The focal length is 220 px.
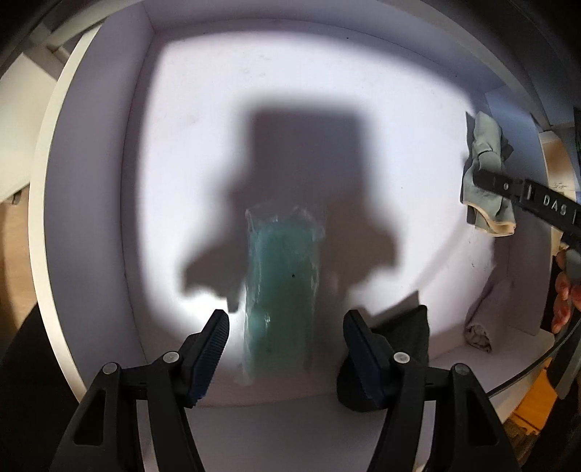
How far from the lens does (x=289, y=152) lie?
0.121m

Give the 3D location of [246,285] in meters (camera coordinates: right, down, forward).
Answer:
(-0.023, 0.019, 0.128)

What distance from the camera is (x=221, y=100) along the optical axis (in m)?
0.108

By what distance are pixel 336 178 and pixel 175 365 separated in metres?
0.127

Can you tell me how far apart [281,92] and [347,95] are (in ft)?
0.148

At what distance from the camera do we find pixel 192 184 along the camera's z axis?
0.114 metres

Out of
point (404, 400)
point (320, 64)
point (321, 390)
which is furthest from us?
point (321, 390)

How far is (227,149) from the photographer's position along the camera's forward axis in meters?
0.114

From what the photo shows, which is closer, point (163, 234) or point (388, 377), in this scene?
point (388, 377)

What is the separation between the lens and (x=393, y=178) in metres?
0.135

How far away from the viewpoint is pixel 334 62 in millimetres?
115

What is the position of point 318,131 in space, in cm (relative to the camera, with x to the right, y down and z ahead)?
(1.9, -7.3, 12.1)

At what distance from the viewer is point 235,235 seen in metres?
0.123

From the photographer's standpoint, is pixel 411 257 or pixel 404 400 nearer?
pixel 404 400

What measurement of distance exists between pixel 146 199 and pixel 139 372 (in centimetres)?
9.3

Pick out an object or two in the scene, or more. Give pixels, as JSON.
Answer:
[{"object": "dark rolled cloth", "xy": [403, 349]}, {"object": "pale grey rolled cloth", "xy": [483, 316]}]

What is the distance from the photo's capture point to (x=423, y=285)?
156 millimetres

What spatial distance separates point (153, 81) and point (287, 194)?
0.401 feet
